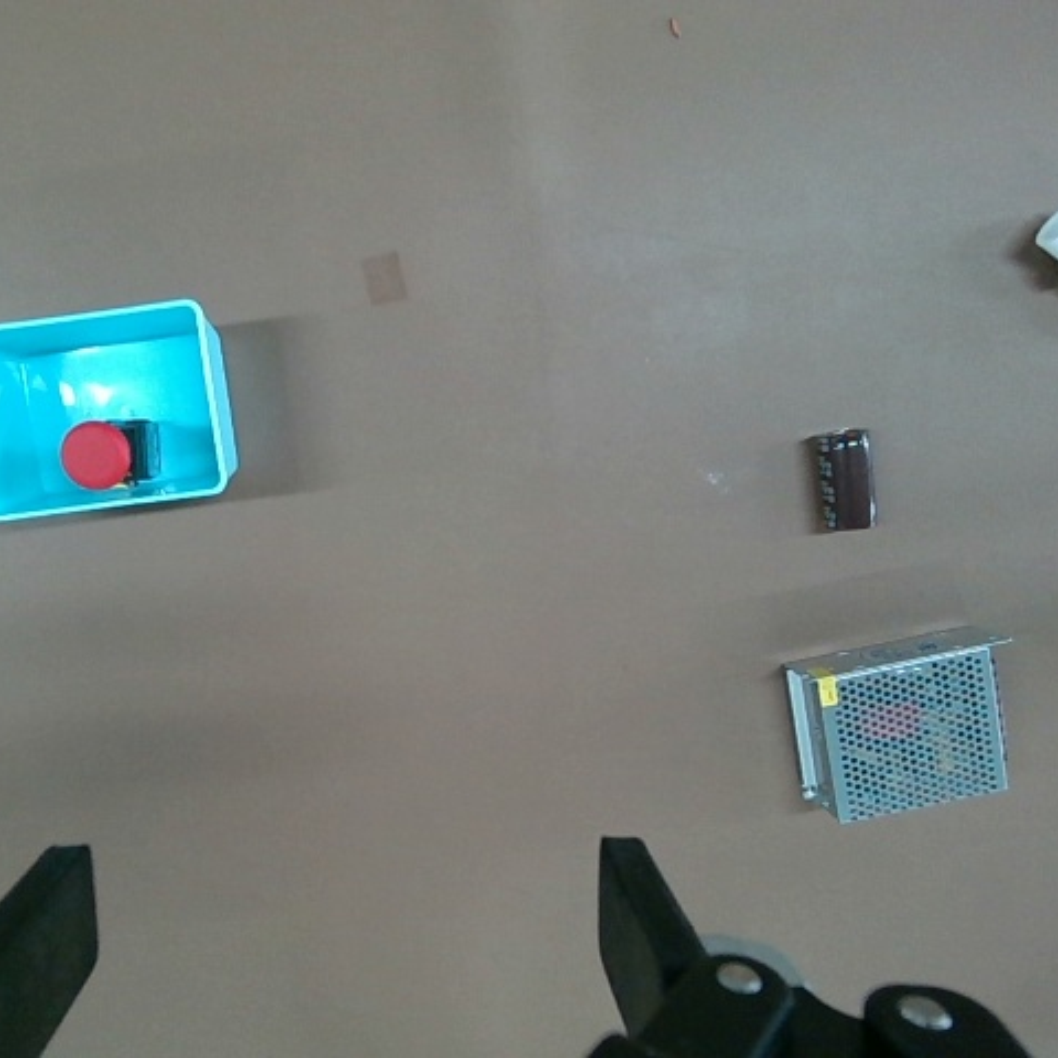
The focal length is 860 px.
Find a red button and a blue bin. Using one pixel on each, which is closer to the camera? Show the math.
Red button: pixel (98, 446), depth ≈ 46.9 cm
Blue bin: pixel (34, 380), depth ≈ 54.4 cm
Comparison: 46.9 < 54.4
Closer to the camera: red button
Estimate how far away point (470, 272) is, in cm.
53.4
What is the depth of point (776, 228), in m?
0.53
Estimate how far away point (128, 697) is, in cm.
57.1
